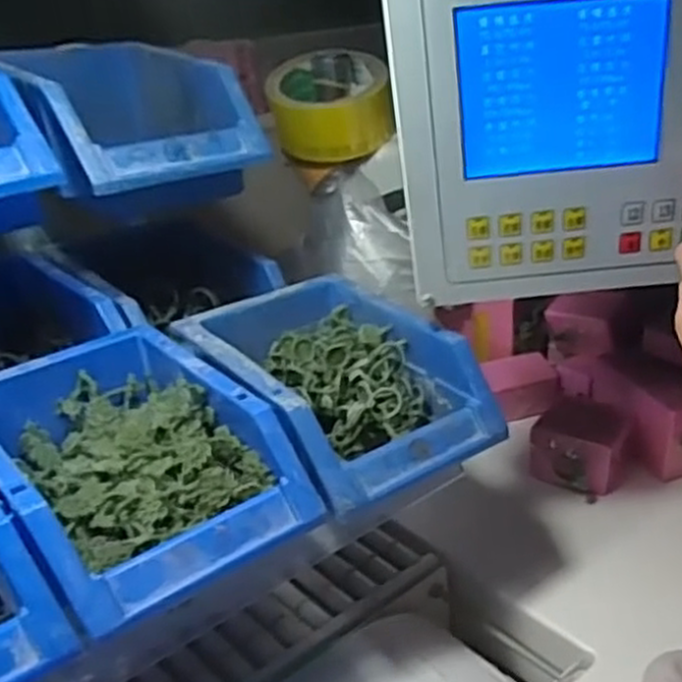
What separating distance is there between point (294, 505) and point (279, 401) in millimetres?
55

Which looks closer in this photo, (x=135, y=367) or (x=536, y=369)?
(x=135, y=367)

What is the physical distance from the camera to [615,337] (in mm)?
636

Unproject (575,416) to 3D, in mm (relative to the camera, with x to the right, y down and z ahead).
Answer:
(190, 61, 592)

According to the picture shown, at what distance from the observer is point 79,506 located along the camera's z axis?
1.305 feet

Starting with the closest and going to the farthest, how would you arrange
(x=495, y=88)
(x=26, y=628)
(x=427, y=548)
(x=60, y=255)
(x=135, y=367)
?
(x=26, y=628) → (x=495, y=88) → (x=135, y=367) → (x=427, y=548) → (x=60, y=255)

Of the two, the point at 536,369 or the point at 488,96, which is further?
the point at 536,369

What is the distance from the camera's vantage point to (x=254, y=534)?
382mm

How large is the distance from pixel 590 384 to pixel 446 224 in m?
0.299

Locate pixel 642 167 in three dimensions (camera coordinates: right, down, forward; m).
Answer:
(0.165, -0.092, 0.410)

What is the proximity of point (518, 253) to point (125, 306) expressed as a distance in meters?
0.272

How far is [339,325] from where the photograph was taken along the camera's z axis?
52.4 cm

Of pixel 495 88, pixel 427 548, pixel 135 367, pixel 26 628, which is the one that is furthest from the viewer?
pixel 427 548

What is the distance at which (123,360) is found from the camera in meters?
0.493

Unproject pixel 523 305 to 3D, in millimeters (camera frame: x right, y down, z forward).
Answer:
(175, -31, 719)

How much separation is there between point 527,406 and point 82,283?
0.378m

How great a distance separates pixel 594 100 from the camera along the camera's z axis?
1.309 feet

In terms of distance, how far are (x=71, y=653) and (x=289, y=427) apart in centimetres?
14.2

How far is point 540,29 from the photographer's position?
1.270ft

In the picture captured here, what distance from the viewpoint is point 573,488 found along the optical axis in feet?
1.901

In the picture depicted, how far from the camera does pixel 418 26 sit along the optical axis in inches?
15.29

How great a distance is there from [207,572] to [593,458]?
33.3 centimetres
